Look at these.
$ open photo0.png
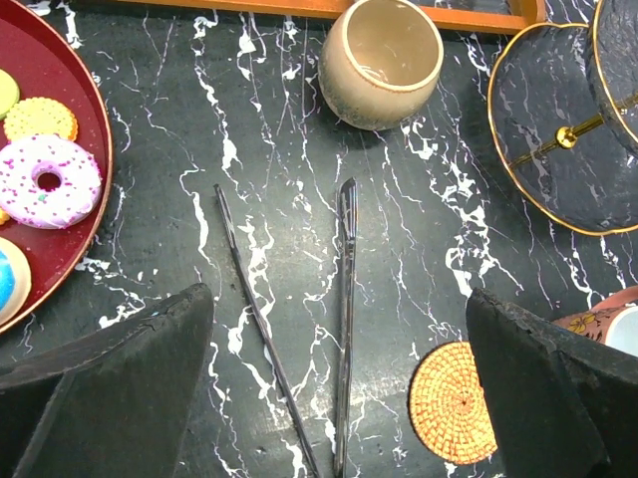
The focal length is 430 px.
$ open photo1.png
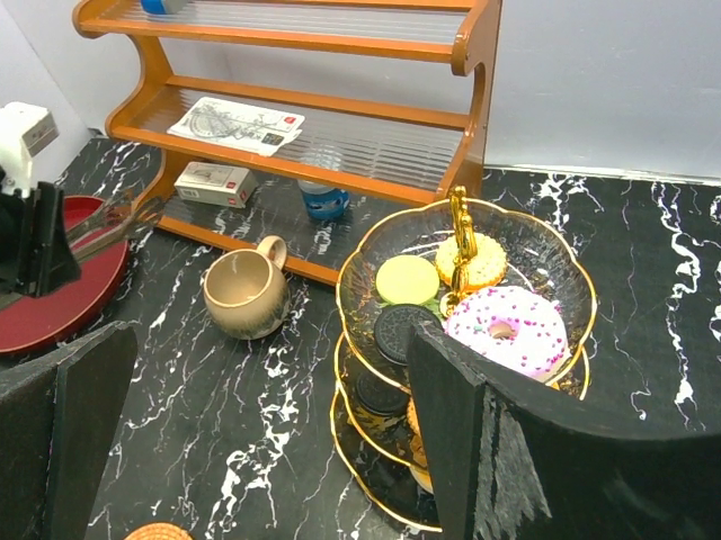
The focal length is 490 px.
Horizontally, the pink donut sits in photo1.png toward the right.
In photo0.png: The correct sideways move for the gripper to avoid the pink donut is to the right.
